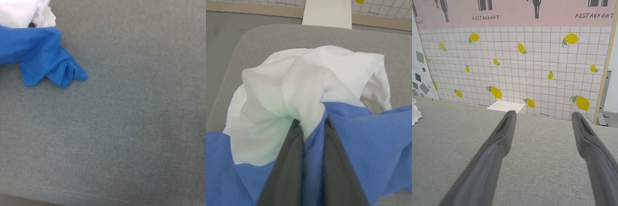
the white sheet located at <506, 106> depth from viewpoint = 97.1 cm
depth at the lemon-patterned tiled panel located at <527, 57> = 83.1 cm
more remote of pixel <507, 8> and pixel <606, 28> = pixel <507, 8>
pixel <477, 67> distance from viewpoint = 100.9 cm
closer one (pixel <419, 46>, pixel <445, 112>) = pixel <445, 112>
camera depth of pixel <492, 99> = 107.6 cm
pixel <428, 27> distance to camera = 104.0 cm
